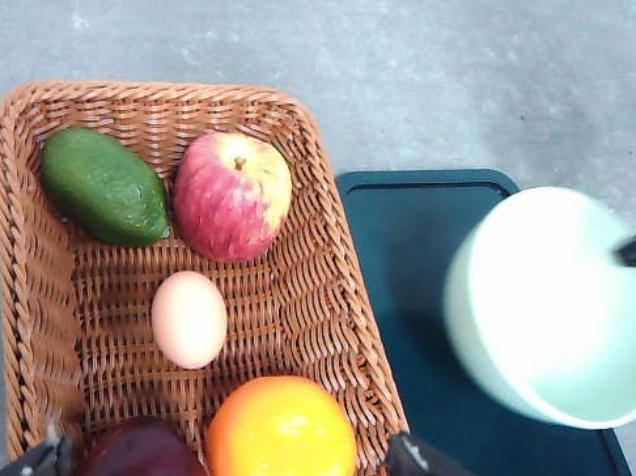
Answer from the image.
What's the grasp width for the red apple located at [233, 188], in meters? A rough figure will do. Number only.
0.07
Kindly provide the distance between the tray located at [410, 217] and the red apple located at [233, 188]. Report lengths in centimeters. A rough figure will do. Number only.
18
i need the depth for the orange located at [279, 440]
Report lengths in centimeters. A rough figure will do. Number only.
29
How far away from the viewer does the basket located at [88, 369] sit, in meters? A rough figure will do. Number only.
0.34
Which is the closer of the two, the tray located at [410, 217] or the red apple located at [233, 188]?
red apple
